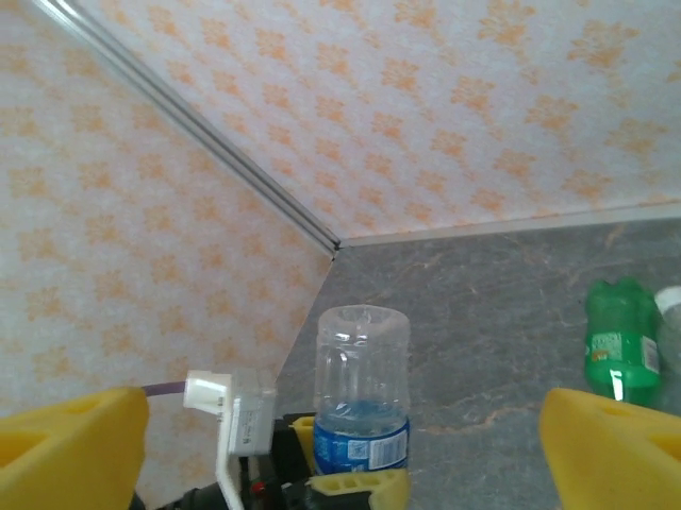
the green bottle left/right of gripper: Right
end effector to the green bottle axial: 23 centimetres
